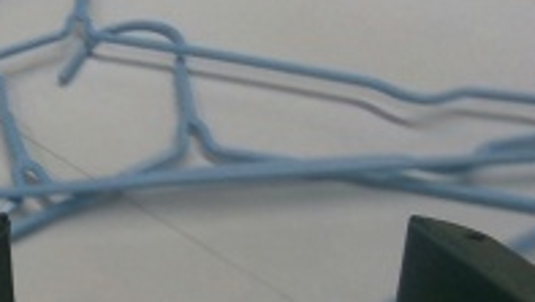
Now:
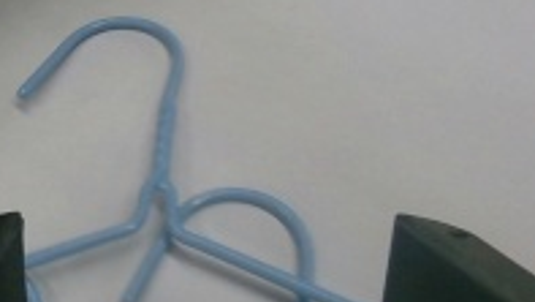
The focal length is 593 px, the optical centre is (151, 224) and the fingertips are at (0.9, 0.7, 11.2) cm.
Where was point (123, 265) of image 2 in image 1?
[58, 65]
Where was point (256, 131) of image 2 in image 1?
out of view
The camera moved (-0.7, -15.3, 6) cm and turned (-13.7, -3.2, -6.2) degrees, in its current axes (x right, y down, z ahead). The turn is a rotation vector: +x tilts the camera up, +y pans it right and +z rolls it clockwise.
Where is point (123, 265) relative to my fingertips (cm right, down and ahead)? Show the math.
Match in image 1: (58, 65)
Lens distortion: small
With the camera's turn undone = (58, 65) rotated by (13.7, 3.2, 6.2) degrees = (112, -107)
Disparity in y = -107 - 265 = -372 px
Pixels from centre = -107 - 224 = -331 px
Depth = (focal length * move down - pixels from centre * move ahead) / disparity = (593 * (-15.3) - (-331) * 6) / (-372) = (-9072.9 - (-1986)) / (-372) = -7086.9 / (-372) = 19.1 cm
Right of the camera = (x - centre x) * depth / focal length = (123 - 151) * 19.1 / 593 = -0.9 cm
Down from the camera = (y - centre y) * depth / focal length = (265 - 224) * 19.1 / 593 = 1.3 cm
From the fingertips = (right, down, depth) - fingertips = (-0.9, 1.3, 19.1) - (0.9, 0.7, 11.2) = (-1.8, 0.6, 7.9) cm
Between the fingers? no
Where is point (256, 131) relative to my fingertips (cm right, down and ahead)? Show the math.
Match in image 1: out of view, so can't triangulate
Depth: about 21.1 cm
Right of the camera = (x - centre x) * depth / focal length = (256 - 151) * 21.1 / 593 = 3.7 cm
Down from the camera = (y - centre y) * depth / focal length = (131 - 224) * 21.1 / 593 = -3.3 cm
From the fingertips = (right, down, depth) - fingertips = (3.7, -3.3, 21.1) - (0.9, 0.7, 11.2) = (2.8, -4.0, 9.9) cm
Between the fingers? no
